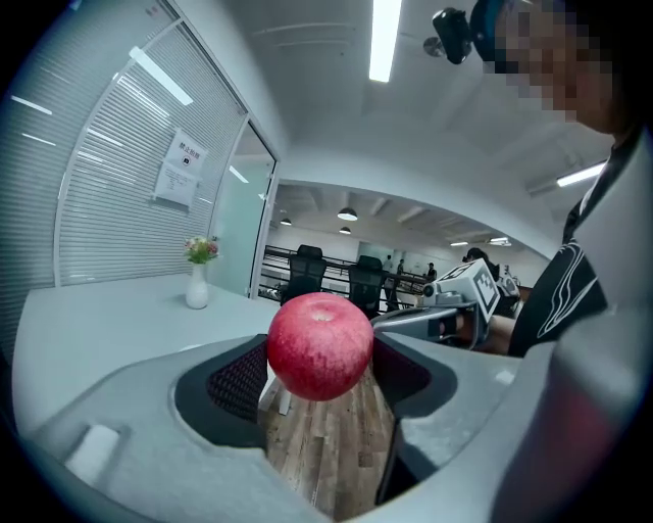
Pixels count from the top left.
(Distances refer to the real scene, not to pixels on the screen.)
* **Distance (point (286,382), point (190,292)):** 0.74m
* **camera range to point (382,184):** 2.15m
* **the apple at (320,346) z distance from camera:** 0.07m
